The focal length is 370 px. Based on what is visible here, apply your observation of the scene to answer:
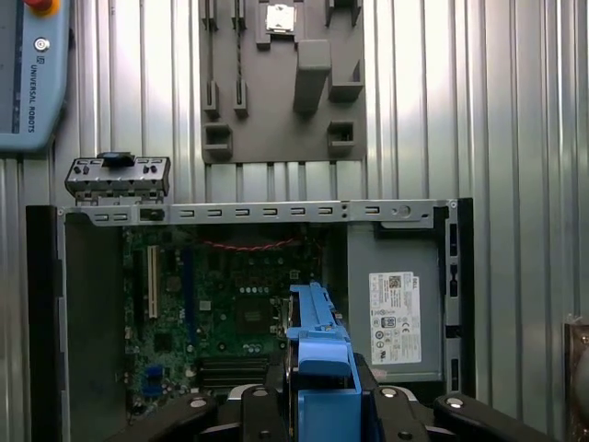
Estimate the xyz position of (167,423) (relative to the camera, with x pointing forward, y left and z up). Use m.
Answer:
(0.092, 0.032, -0.051)

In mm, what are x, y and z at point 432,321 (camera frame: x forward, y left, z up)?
(306, -116, -81)

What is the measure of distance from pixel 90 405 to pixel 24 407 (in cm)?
19.6

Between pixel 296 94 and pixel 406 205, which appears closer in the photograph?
pixel 406 205

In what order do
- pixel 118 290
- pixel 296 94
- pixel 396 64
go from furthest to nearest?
pixel 396 64 > pixel 118 290 > pixel 296 94

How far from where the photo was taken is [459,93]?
0.465 meters

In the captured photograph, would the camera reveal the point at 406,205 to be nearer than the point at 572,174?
Yes

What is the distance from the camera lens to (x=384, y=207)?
11.48 inches

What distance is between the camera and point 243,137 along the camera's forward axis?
452mm

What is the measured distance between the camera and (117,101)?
0.457m

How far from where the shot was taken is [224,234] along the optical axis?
0.303 metres

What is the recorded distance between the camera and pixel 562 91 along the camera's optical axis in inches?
18.41

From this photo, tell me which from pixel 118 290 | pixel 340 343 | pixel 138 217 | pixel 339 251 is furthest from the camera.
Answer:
pixel 118 290

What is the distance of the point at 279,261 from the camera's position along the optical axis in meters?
0.438

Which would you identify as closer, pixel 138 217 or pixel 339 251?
pixel 138 217

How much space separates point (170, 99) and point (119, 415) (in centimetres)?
38.8

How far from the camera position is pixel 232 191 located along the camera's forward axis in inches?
18.05

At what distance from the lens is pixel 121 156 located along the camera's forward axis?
0.321 meters

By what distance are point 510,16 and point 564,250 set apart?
311 mm

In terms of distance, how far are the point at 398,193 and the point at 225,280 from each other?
24.2 centimetres

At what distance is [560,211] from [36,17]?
0.685 metres

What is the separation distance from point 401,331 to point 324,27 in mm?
372

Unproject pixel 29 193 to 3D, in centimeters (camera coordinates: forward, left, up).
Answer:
(45.4, 33.4, 4.0)
